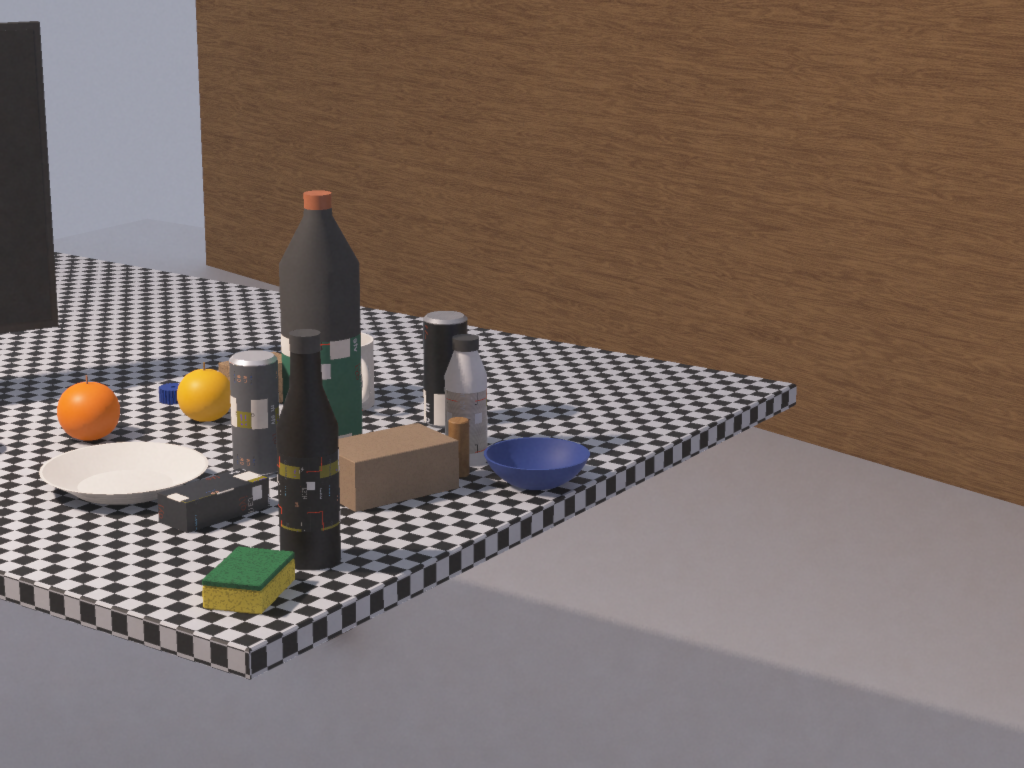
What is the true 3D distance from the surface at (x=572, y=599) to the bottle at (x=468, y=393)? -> 2.16m
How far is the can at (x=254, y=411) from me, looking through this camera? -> 2.19m
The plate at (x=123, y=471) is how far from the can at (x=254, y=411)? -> 0.17m
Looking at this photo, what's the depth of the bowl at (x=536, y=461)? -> 2.24m
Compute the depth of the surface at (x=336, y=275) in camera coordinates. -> 2.16m
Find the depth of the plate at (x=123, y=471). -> 2.22m
